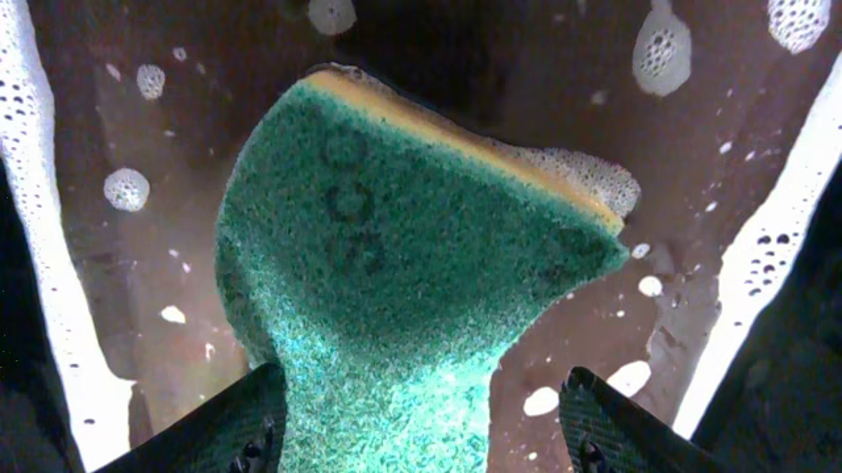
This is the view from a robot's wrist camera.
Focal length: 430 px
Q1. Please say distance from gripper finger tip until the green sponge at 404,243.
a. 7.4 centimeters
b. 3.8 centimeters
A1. b

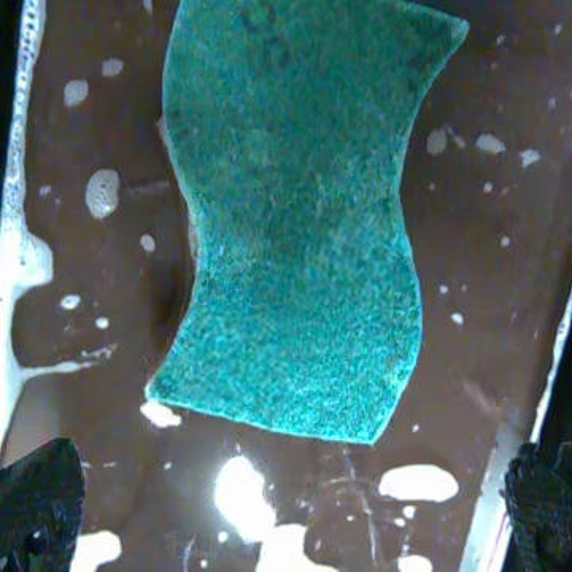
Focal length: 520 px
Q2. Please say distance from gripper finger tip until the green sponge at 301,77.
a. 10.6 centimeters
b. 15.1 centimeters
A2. a

